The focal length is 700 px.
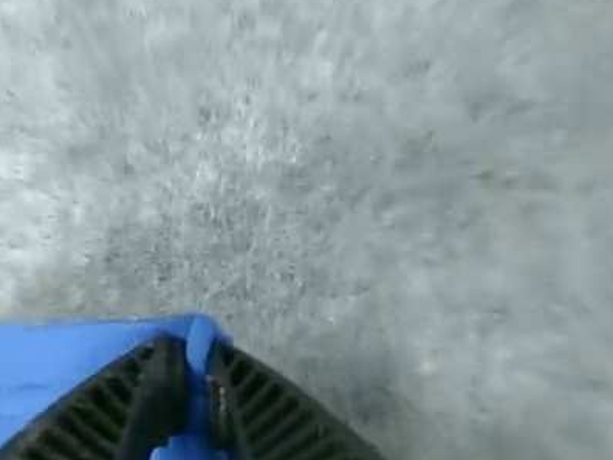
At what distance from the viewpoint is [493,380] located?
183 mm

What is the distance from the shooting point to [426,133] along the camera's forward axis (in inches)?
7.26

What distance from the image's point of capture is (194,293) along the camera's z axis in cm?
17.8

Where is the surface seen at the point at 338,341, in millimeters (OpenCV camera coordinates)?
(8, 29, 181)

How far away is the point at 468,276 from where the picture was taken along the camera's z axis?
184mm

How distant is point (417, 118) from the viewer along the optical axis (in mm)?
184

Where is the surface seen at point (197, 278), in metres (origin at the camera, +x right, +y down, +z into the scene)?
(-0.028, 0.012, 0.178)

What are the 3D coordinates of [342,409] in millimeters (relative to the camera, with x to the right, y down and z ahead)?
(9, 46, 180)

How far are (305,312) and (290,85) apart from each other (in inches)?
2.28

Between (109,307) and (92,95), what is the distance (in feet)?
0.18

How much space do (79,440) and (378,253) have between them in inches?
3.98

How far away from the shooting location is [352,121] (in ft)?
0.60

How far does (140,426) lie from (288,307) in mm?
78

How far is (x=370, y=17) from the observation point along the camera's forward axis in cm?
18.4

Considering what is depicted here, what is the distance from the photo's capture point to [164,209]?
0.585ft

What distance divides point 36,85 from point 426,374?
124 millimetres

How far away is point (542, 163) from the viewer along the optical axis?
18.7cm

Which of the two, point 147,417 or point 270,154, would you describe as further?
point 270,154

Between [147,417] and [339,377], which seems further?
[339,377]
